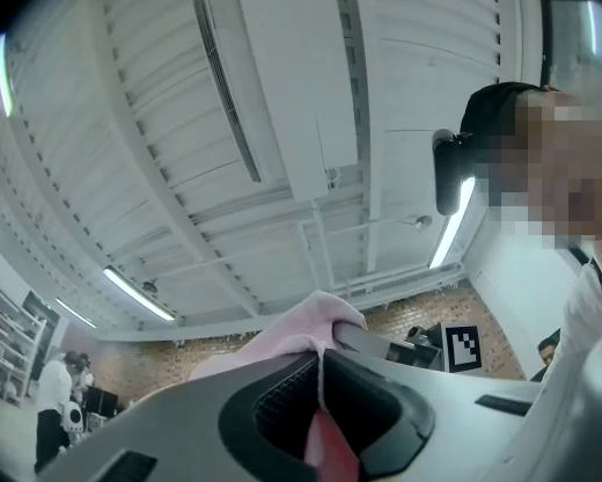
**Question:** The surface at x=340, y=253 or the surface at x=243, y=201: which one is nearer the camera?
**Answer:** The surface at x=243, y=201 is closer to the camera.

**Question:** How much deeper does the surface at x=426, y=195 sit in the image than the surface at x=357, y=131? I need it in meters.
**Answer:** Roughly 0.35 m.

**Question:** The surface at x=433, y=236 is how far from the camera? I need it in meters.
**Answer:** I'd say 2.02 m.

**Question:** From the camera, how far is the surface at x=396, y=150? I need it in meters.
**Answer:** Roughly 1.36 m.

